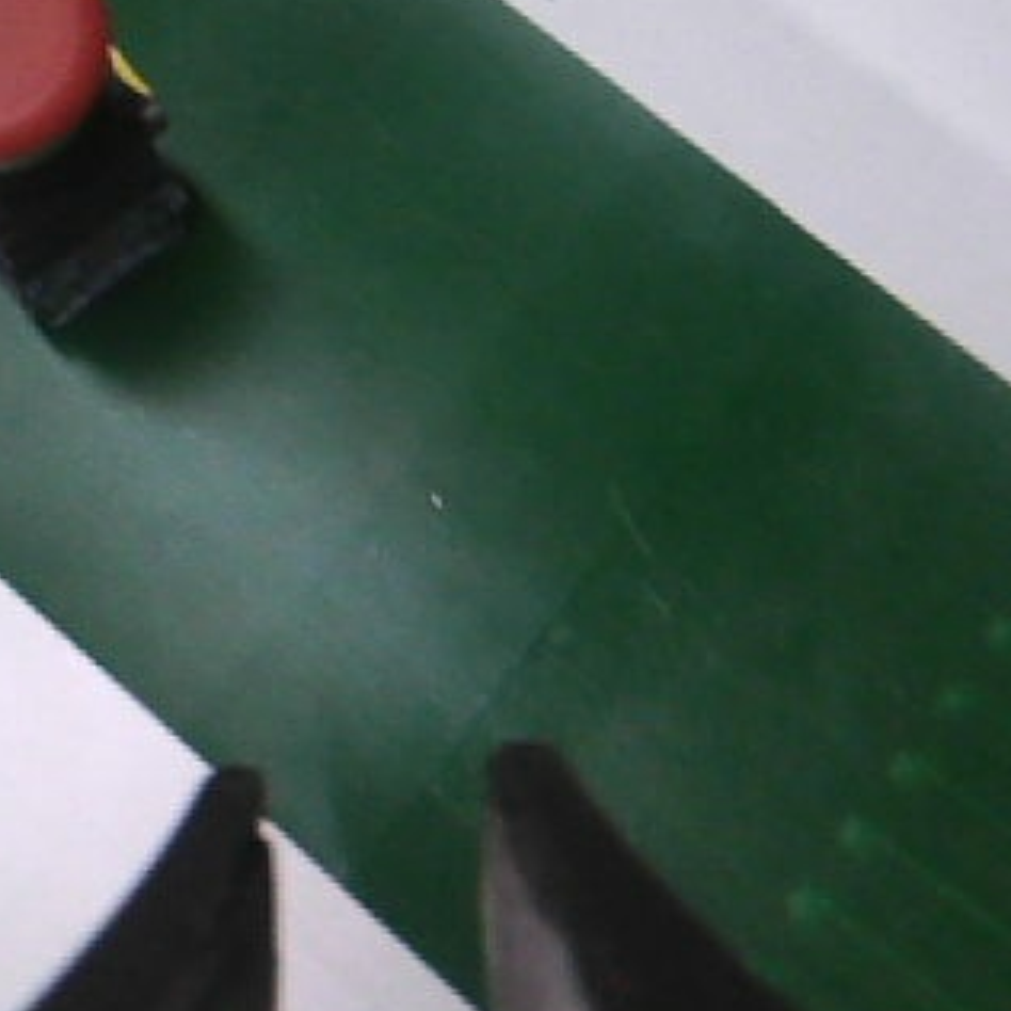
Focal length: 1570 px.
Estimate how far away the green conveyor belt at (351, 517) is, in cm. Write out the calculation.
Real size ≈ 14.5 cm
Edges: (186, 735), (654, 122)
Apparent size = √((654 − 186)² + (735 − 122)²) = 771 px
Distance = focal length × real size ÷ apparent size = 1570 × 14.5 ÷ 771 = 29.5 cm
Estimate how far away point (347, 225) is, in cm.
30.1
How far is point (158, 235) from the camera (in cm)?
29.3
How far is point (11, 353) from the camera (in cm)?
29.6
